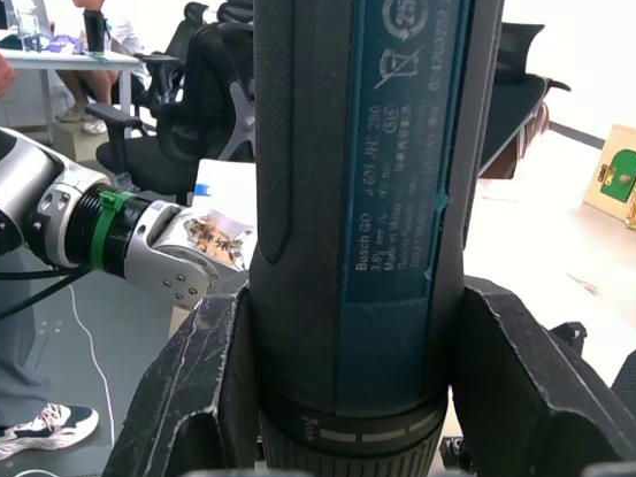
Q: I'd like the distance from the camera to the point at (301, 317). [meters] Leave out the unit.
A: 0.071
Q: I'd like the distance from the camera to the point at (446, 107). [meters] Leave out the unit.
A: 0.061
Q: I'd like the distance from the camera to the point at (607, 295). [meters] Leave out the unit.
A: 0.449
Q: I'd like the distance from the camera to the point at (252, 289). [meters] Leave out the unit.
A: 0.079
